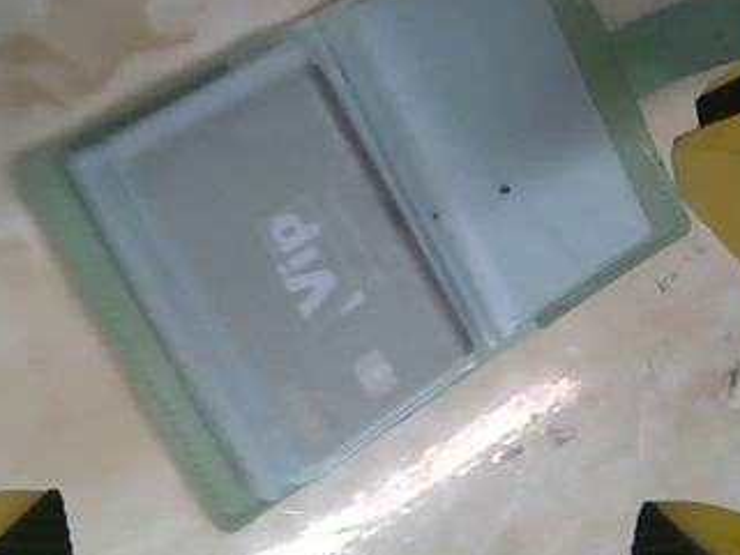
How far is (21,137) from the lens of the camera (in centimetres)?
21.0

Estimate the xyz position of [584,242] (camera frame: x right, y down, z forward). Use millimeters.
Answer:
(60, -10, 257)

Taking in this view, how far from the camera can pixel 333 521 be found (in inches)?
9.51

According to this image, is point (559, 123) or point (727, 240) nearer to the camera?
point (727, 240)

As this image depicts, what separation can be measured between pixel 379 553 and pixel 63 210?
4.77 inches

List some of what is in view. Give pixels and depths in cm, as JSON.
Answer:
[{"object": "card holder", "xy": [360, 203], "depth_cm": 23.0}, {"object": "grey card", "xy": [280, 259], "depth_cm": 22.2}]

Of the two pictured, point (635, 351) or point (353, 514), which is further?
point (635, 351)

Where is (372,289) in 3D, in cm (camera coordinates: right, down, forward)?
(0.0, 0.3, 23.0)

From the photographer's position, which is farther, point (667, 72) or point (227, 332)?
point (667, 72)

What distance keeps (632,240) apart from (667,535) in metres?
0.185

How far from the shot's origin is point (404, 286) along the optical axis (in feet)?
0.768

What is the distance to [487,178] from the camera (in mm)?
245

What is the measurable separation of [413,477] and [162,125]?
114mm

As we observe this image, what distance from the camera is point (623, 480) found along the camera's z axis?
27.1cm

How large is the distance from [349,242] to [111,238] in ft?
0.190

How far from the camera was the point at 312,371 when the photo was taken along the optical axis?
0.225 meters

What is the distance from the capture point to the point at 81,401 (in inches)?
8.60

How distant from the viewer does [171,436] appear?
223 mm
